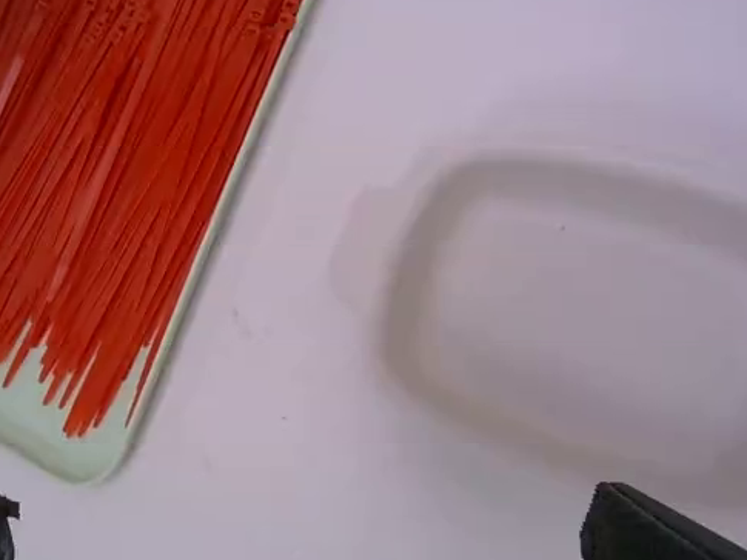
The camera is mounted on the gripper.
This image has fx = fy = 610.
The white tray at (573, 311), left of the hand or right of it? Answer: right
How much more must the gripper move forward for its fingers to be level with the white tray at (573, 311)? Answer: 192 millimeters
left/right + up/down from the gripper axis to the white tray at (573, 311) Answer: 133 millimeters to the right, 60 millimeters down
